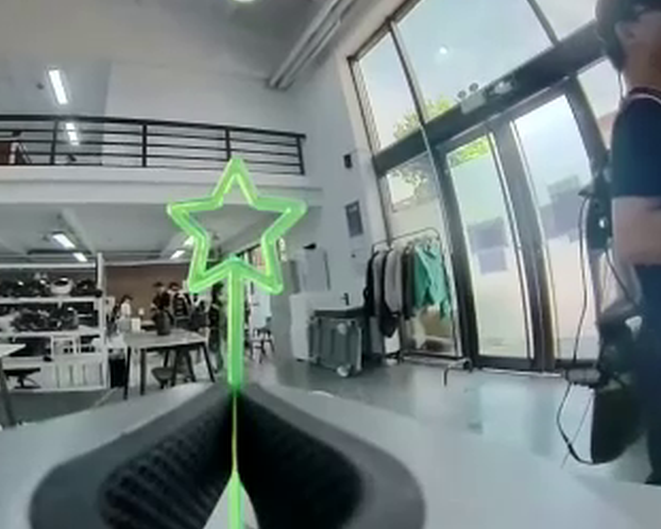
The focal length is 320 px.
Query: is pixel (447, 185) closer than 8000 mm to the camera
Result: Yes.
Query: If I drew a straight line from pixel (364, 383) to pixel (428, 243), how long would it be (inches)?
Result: 66.0
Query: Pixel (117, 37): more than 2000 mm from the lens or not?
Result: Yes.
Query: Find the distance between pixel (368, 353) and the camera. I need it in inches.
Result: 175.1
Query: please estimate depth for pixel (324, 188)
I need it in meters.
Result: 5.148
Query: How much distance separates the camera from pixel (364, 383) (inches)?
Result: 144.1
